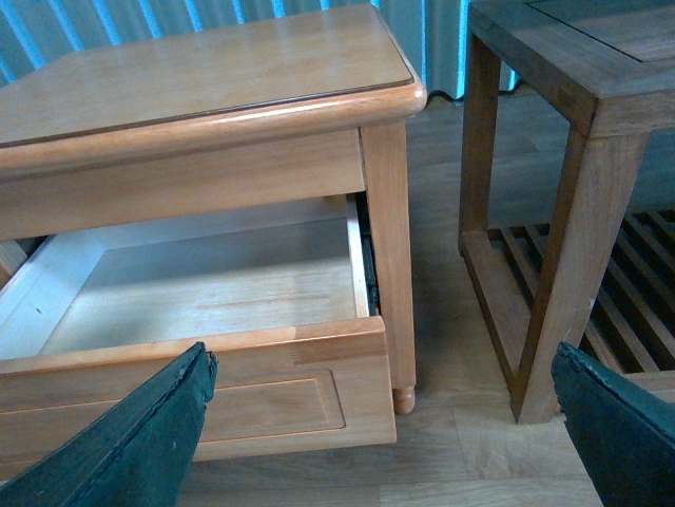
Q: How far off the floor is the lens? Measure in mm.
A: 603 mm
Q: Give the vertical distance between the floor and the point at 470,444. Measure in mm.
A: 0 mm
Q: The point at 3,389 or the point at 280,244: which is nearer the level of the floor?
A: The point at 280,244
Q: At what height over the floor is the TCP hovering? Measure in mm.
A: 521 mm
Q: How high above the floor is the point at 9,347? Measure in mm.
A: 334 mm
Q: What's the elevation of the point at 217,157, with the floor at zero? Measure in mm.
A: 459 mm
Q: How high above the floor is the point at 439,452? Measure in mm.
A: 0 mm
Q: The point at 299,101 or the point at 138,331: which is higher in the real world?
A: The point at 299,101
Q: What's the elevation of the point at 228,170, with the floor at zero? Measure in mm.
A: 445 mm
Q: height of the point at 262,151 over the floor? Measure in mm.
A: 457 mm
